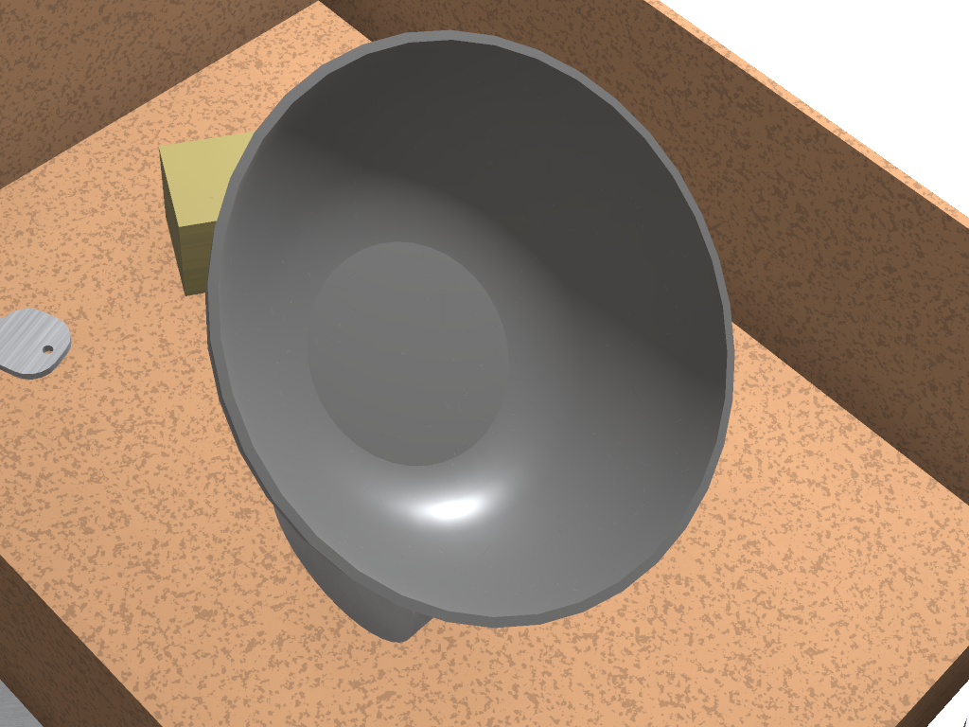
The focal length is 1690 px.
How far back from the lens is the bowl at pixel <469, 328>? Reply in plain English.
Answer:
541 mm or so.
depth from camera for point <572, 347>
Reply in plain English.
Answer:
Maybe 550 mm.
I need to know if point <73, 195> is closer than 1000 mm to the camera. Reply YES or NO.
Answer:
YES
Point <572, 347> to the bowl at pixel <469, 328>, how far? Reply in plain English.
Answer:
It's about 35 mm.
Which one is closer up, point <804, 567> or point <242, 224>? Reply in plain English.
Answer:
Point <242, 224>, I think.
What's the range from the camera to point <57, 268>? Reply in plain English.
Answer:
The depth is 651 mm.
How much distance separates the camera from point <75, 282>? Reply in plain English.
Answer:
I'd estimate 647 mm.
